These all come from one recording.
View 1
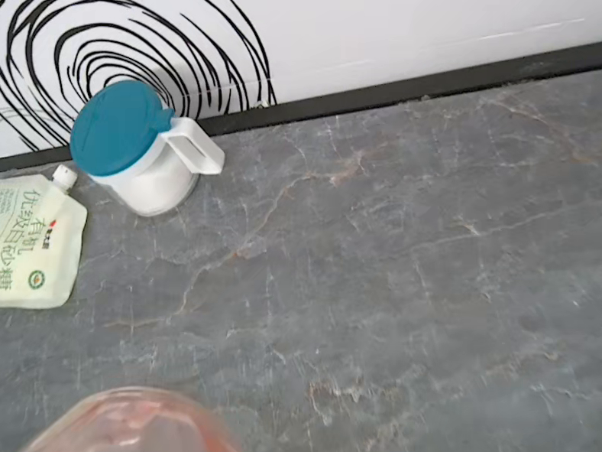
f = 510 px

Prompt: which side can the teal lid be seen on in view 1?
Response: left

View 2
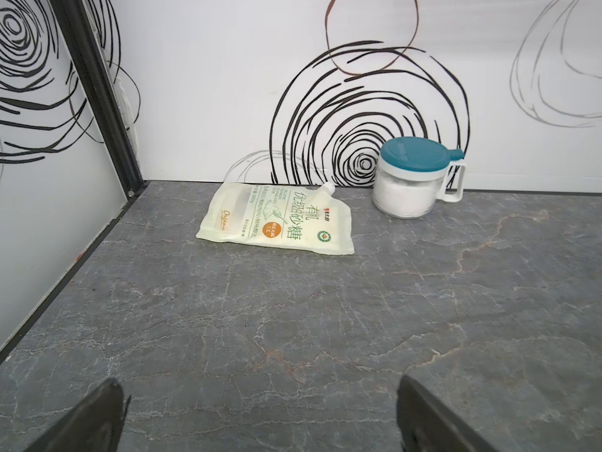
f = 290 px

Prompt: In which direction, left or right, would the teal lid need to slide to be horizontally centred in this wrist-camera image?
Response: left

